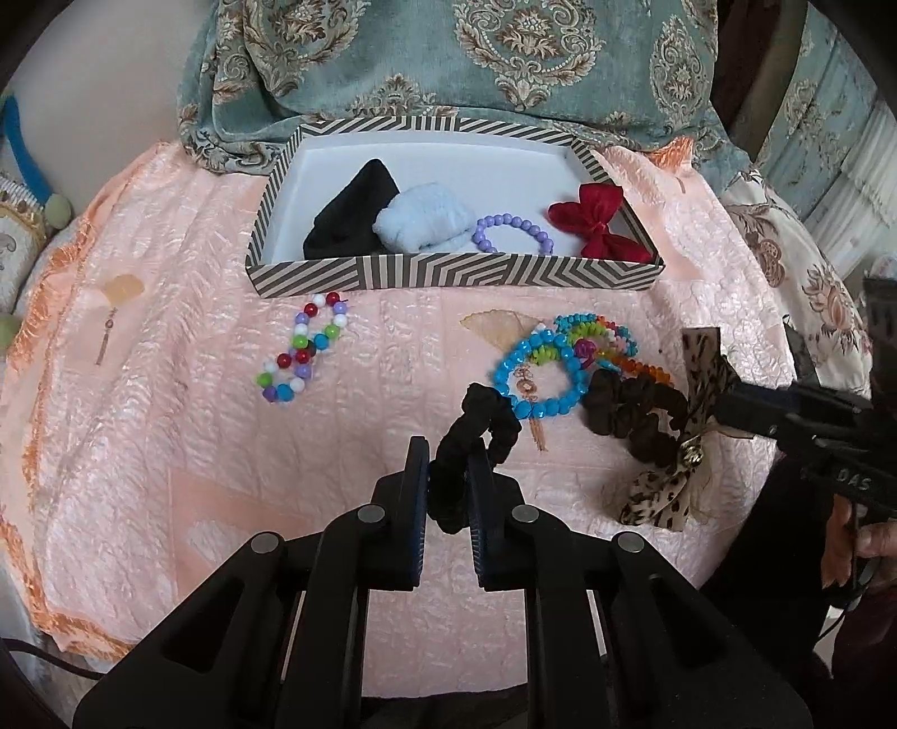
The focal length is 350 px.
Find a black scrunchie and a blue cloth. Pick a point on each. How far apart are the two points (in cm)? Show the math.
Black scrunchie: pixel (482, 421), depth ≈ 11.5 cm
Blue cloth: pixel (426, 219), depth ≈ 22.2 cm
Gap across the image ≈ 12.2 cm
Depth gap = 22.2 - 11.5 = 10.7 cm
Distance = √(gap across the image² + depth gap²) = √(12.2² + 10.7²) = 16.2 cm
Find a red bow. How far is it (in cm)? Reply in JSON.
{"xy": [595, 222], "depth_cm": 27.7}
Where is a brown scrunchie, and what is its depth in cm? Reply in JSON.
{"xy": [634, 415], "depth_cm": 18.6}
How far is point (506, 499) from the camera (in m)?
0.085
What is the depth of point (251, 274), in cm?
20.1
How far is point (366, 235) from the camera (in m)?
0.216
